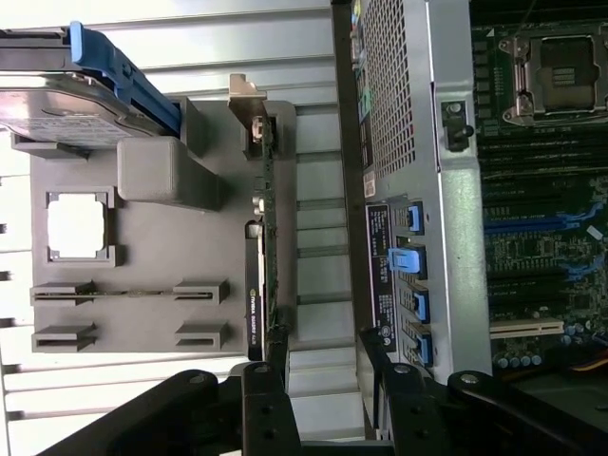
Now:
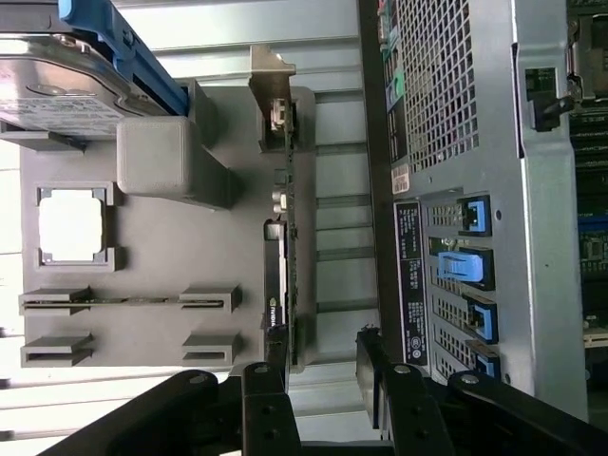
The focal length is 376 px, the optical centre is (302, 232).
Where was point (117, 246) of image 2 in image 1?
[117, 244]
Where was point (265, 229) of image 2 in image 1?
[246, 229]
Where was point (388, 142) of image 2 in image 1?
[360, 150]
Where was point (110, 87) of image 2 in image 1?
[112, 110]
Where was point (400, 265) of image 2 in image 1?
[371, 261]
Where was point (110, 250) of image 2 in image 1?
[111, 248]
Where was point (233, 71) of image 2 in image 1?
[223, 86]
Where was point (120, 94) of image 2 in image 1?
[120, 114]
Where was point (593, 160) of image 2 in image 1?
[545, 167]
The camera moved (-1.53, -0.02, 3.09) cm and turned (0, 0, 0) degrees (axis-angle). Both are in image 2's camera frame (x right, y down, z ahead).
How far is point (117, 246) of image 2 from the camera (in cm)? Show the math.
Match in image 1: (117, 244)
Lens distortion: small
Corrected for the turn = (117, 244) rotated by (0, 0, 0) degrees = (117, 244)
Parallax in y = 244 - 246 = -2 px, too small to triangulate
Estimated depth ≈ 27.6 cm
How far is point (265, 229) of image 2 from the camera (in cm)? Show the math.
Match in image 1: (246, 229)
Lens distortion: small
Corrected for the turn = (246, 229) rotated by (0, 0, 0) degrees = (246, 229)
Parallax in x = 246 - 265 = -19 px
Pixels from centre = 246 - 302 = -56 px
Depth = (focal length * move right - pixels from centre * move ahead) / parallax = (376 * (-1.53) - (-56) * 3.09) / (-19) = (-575.28 - (-173.04)) / (-19) = -402.24 / (-19) = 21.2 cm
